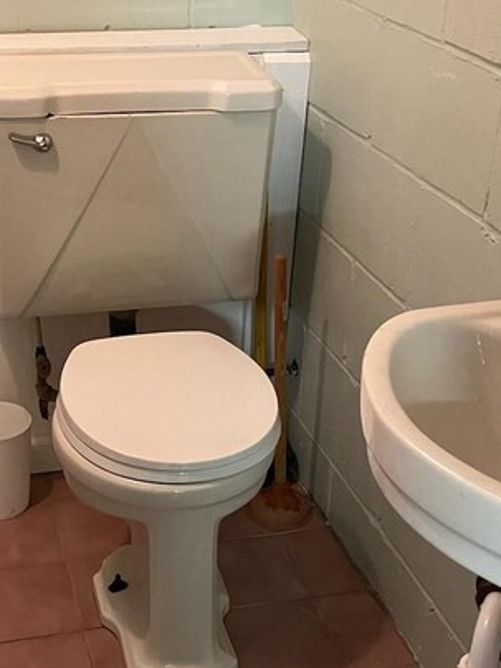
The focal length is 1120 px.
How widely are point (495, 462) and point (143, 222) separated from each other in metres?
0.96

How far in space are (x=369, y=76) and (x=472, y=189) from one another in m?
0.41

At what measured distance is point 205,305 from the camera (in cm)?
239

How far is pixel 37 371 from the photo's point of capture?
237 centimetres

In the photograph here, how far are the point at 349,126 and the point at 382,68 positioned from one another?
0.58 feet

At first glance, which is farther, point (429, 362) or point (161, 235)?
point (161, 235)

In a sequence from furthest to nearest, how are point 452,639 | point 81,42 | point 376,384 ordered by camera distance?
point 81,42
point 452,639
point 376,384

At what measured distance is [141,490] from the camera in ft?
5.47

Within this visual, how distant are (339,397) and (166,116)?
0.65 meters

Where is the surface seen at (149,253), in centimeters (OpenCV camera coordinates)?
(-20, -15, 215)

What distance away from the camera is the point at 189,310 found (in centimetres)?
240

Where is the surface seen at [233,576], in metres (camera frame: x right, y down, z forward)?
(-0.03, 0.48, 2.18)

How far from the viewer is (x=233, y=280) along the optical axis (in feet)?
7.33

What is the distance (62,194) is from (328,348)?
626 millimetres

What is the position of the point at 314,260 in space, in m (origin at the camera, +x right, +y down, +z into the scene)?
(0.13, -0.15, 2.31)

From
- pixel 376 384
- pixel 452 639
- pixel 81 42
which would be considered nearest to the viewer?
pixel 376 384

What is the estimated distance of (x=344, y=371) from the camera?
7.22 ft

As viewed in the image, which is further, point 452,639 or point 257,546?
point 257,546

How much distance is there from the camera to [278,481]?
7.91ft

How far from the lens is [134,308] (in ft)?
7.40

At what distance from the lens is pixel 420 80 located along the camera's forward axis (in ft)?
5.97

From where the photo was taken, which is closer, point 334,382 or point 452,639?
point 452,639

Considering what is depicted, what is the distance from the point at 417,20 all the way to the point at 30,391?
1131mm
